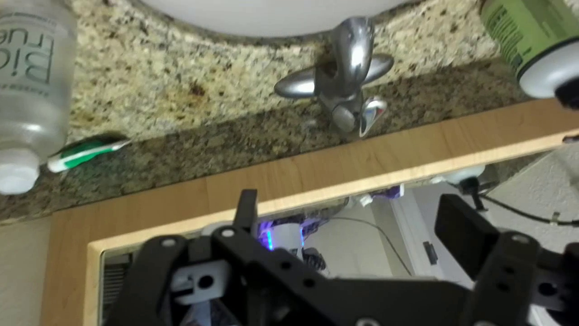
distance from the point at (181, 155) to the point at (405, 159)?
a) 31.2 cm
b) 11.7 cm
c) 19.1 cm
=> a
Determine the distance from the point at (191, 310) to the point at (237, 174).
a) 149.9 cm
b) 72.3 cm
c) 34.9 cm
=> c
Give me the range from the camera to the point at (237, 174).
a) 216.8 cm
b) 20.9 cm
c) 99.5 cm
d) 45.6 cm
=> d
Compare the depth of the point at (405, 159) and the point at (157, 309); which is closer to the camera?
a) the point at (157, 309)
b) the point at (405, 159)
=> a
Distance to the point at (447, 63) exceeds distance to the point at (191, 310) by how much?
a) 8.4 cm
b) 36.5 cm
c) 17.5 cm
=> b
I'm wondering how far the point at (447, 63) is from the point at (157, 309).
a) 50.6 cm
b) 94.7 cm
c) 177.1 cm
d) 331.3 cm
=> a
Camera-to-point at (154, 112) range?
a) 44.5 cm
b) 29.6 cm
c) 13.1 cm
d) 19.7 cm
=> a
